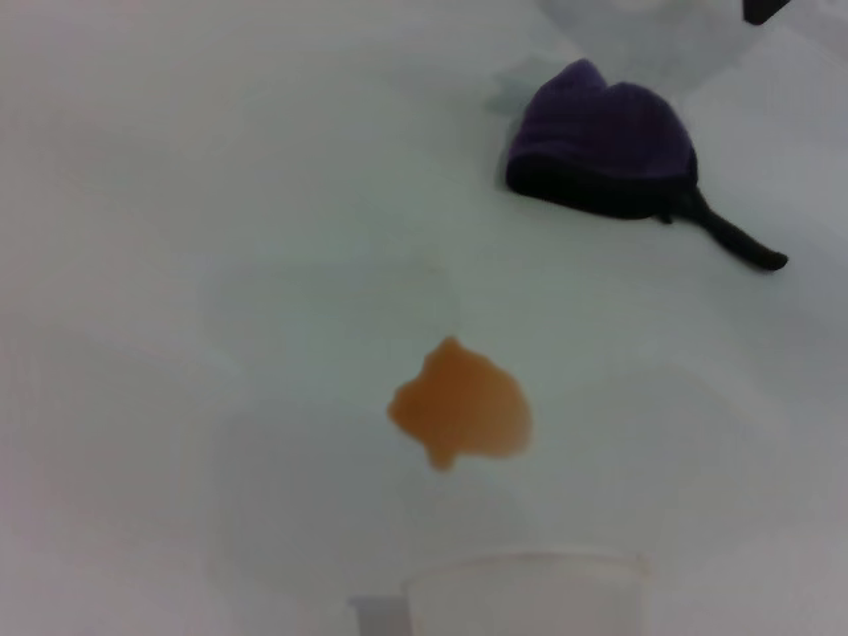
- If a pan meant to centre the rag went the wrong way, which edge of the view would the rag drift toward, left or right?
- right
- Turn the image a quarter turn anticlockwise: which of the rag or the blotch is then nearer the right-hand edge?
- the blotch
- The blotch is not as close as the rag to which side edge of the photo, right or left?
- right
